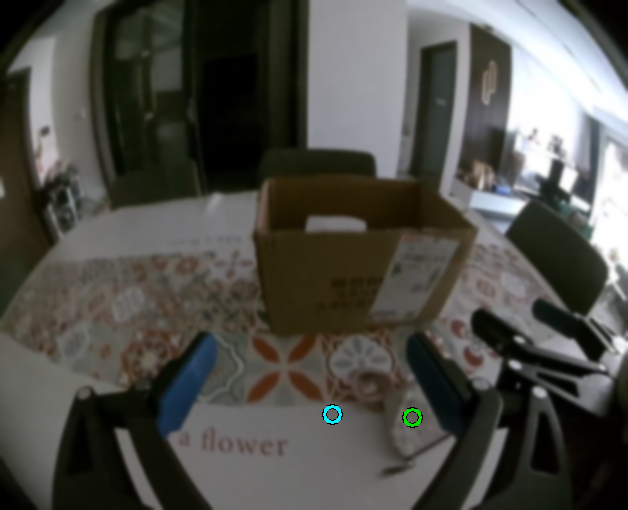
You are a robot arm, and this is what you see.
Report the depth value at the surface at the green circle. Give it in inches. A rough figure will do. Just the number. 8
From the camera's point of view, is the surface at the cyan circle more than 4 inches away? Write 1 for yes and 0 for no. 1
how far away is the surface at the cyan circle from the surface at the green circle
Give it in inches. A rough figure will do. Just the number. 3
